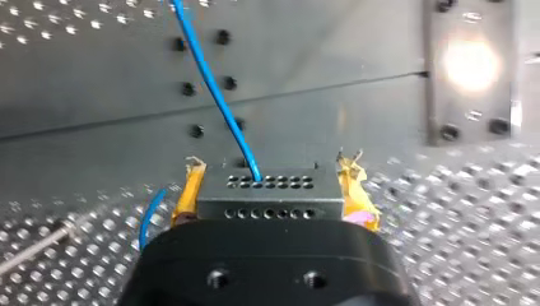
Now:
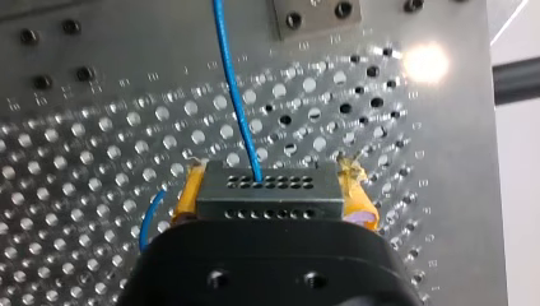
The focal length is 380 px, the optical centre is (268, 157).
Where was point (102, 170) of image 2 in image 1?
hidden
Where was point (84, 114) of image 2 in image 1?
hidden
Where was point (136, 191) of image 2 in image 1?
hidden
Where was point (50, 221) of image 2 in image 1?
hidden
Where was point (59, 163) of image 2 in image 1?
hidden
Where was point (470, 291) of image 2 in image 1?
out of view
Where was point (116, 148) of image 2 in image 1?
hidden
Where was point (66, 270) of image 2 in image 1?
out of view
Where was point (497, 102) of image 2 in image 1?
out of view
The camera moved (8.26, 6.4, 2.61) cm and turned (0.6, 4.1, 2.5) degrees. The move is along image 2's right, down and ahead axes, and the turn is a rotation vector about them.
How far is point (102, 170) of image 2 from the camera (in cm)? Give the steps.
Match in image 1: hidden, so can't triangulate
Depth by eye ≈ 27.1 cm
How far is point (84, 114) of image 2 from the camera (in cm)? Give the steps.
Match in image 1: hidden, so can't triangulate
Depth by eye ≈ 26.2 cm
